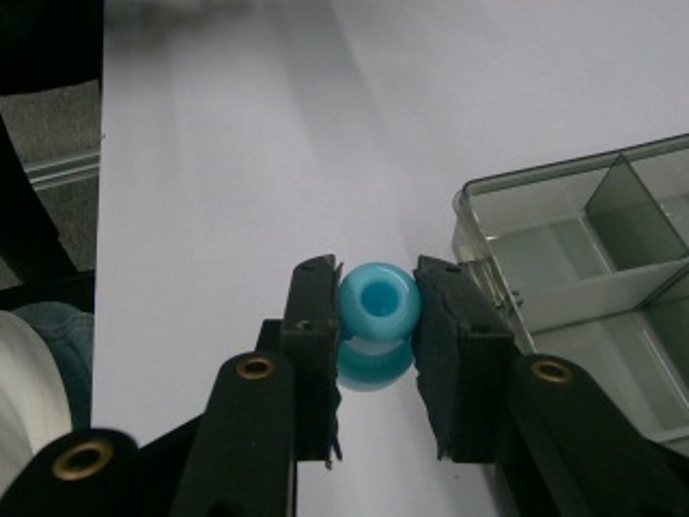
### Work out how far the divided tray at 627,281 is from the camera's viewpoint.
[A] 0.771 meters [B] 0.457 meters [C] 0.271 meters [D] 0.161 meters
D

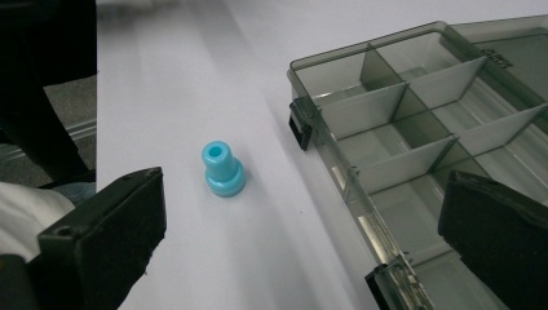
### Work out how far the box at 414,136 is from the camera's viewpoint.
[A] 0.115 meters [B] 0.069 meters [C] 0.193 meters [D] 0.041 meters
C

